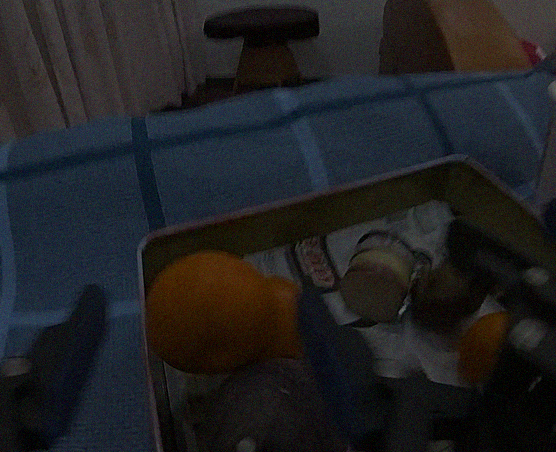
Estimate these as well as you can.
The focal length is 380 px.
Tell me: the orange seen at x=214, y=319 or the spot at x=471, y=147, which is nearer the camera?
the orange seen at x=214, y=319
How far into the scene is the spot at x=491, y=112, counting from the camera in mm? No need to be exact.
roughly 268 mm
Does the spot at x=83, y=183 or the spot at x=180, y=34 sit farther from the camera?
the spot at x=180, y=34
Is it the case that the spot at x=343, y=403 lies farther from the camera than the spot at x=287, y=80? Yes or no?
no
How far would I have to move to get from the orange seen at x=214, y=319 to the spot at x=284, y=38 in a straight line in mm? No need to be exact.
roughly 1893 mm
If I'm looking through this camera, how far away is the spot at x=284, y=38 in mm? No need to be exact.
roughly 1749 mm
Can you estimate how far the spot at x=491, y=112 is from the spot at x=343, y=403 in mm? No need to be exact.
roughly 284 mm
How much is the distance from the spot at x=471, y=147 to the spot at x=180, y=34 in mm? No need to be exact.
roughly 2145 mm
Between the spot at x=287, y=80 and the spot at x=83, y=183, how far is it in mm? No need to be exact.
roughly 1894 mm
